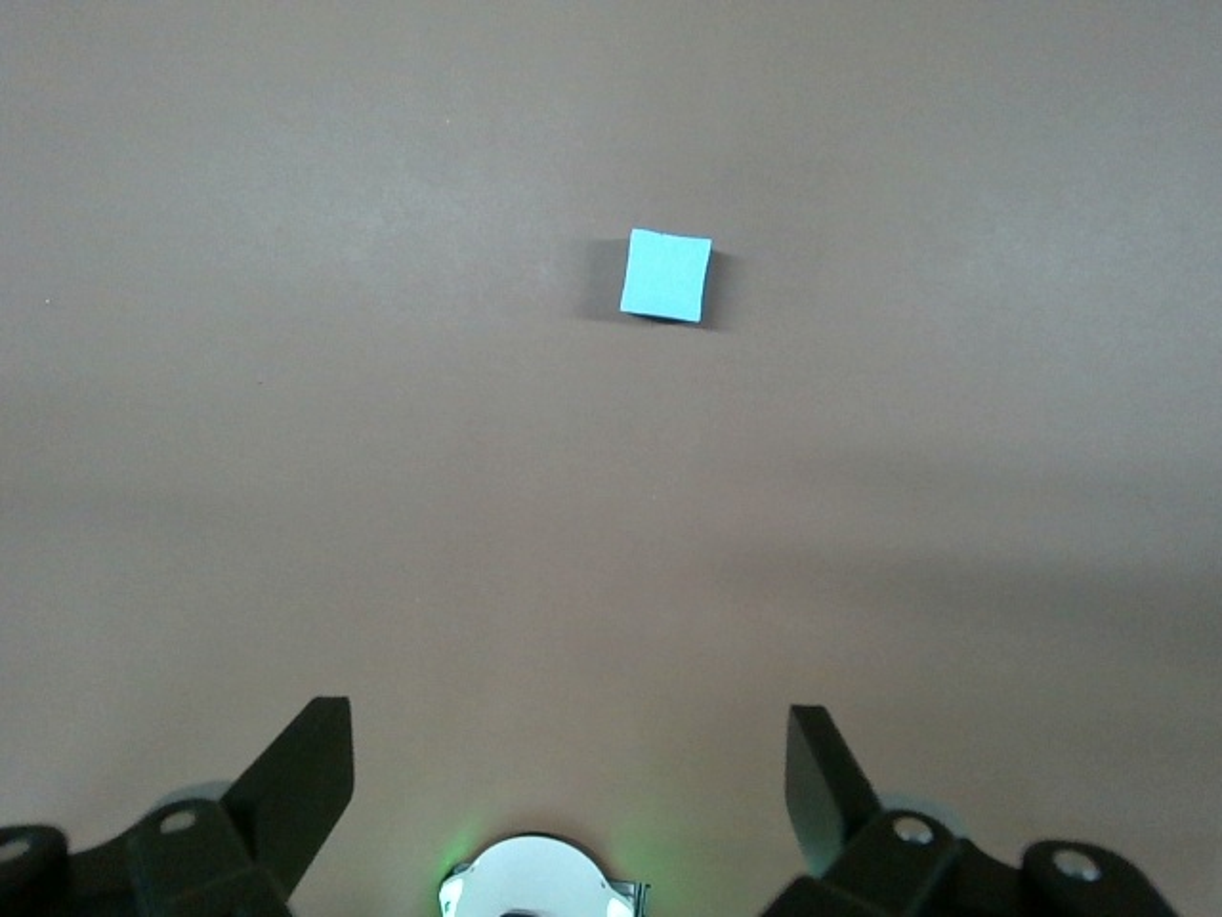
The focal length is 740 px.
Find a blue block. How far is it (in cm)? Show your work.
Pixel: (669, 266)
Endpoints: (660, 316), (672, 236)
Size in pixels = sqrt((672 - 660)**2 + (316 - 236)**2) = 81 px
Real size ~ 5.7 cm
Depth = focal length * real size / size in pixels = 740 * 5.7 / 81 = 52.1 cm
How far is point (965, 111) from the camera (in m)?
0.558
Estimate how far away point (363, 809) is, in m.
0.709
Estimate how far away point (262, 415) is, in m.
0.639
